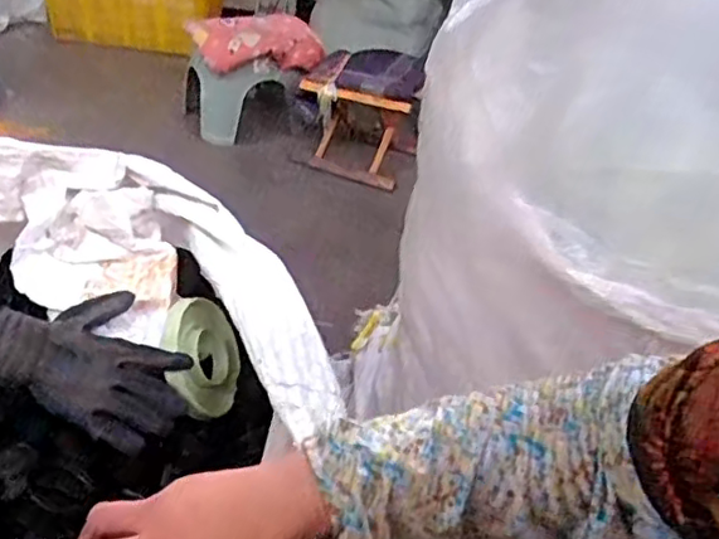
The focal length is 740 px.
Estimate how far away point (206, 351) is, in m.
0.773
